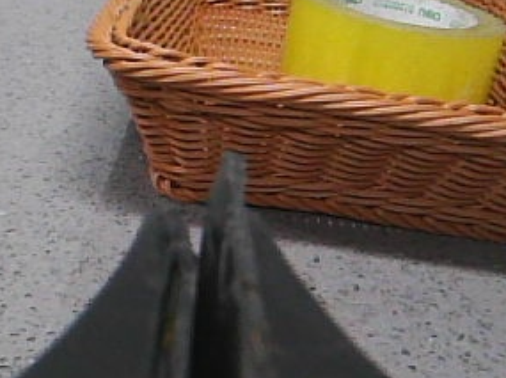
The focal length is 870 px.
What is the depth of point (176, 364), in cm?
8.8
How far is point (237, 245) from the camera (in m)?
0.102
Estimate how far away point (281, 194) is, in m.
0.349
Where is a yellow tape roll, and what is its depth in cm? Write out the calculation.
Position in the image: (361, 32)
Edge pixels: (290, 21), (498, 57)
Apparent size = √((498 − 290)² + (57 − 21)²) = 211 px
True size ≈ 10.4 cm
Distance from the camera = focal length × true size / apparent size = 870 × 10.4 / 211 = 42.9 cm
